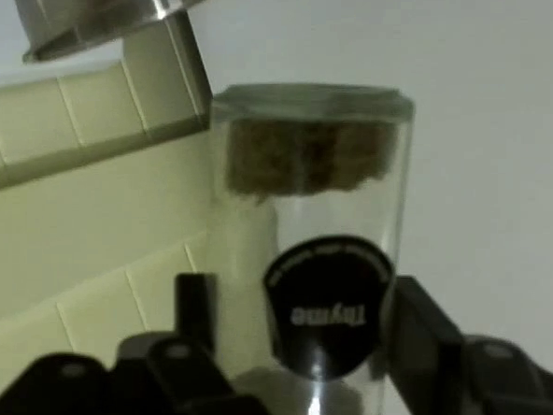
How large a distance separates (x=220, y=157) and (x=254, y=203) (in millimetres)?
13

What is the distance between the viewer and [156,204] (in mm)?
627

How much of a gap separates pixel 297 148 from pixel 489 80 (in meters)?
0.433

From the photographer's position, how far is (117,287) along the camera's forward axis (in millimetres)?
577

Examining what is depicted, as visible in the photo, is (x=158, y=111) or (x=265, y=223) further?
(x=158, y=111)

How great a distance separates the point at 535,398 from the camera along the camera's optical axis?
112 mm

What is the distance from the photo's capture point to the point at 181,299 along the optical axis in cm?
14.8

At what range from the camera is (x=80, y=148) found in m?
0.591

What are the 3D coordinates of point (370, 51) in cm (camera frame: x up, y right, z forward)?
(12.6, 7.3, 58.5)

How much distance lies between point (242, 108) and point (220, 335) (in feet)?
0.162

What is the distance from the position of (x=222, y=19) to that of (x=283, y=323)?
0.561 metres

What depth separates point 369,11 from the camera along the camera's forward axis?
57.6 centimetres

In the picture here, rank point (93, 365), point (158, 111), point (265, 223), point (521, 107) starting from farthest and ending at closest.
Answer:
point (158, 111)
point (521, 107)
point (265, 223)
point (93, 365)

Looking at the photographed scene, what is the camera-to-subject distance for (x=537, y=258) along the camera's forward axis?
564 mm

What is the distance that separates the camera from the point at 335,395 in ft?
0.489

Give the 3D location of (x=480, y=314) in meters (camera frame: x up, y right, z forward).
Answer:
(-0.090, 0.167, 0.602)

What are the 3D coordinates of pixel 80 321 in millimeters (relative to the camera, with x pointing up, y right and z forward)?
(-94, -160, 541)

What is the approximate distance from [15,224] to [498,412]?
1.508ft

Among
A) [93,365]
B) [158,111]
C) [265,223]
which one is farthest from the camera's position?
[158,111]

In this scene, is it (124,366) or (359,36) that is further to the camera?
(359,36)

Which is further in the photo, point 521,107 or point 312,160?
point 521,107

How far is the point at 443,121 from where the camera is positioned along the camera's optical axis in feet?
1.860

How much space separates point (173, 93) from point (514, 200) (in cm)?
33.6
